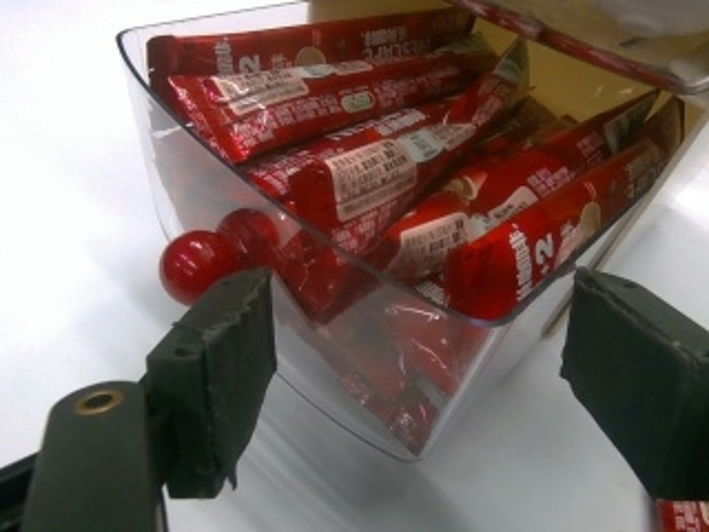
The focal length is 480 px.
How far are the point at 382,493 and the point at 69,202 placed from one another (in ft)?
0.539

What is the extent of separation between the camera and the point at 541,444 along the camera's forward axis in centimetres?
15.0

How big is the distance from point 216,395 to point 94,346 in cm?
10.8

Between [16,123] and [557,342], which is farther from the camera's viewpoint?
[16,123]

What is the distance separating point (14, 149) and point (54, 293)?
0.295 feet

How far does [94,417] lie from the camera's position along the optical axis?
2.43 inches

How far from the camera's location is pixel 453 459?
144mm

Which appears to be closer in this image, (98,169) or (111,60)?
(98,169)

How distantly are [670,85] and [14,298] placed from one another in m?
0.198

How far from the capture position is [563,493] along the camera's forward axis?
0.140 meters

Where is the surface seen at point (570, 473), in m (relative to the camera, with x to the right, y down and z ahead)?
(0.067, 0.064, 0.145)

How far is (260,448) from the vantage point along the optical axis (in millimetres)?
140

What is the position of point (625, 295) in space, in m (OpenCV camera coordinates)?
(0.048, 0.005, 0.083)

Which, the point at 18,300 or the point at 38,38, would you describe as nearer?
the point at 18,300

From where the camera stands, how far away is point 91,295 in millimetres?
170

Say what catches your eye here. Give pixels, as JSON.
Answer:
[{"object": "shiny red ball-shaped knob", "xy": [196, 264]}]

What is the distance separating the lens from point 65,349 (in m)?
0.155

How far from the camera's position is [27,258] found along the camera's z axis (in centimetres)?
17.7
